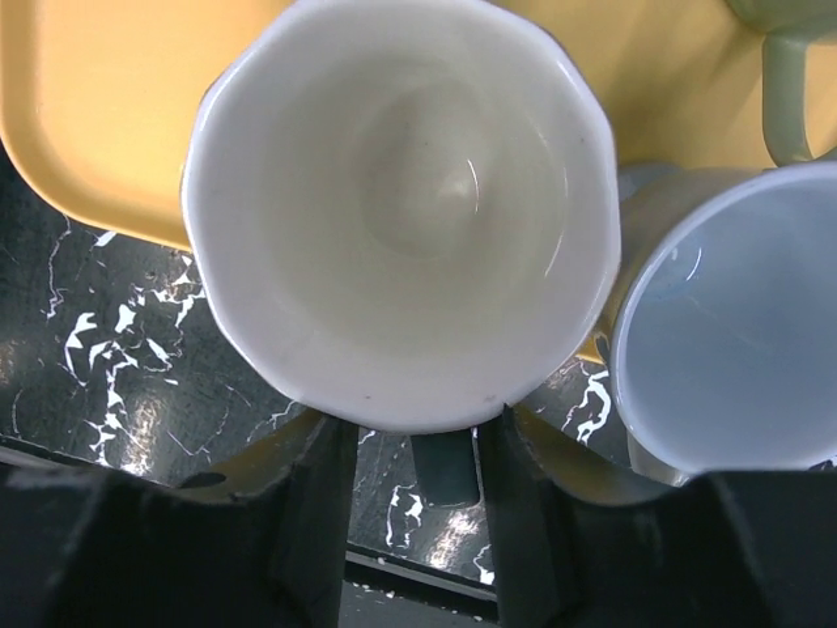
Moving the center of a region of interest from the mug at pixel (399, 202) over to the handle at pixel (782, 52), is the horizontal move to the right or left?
Right.
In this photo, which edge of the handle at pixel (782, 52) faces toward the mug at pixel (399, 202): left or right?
Left.
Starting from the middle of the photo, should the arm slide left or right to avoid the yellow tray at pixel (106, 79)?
Right.
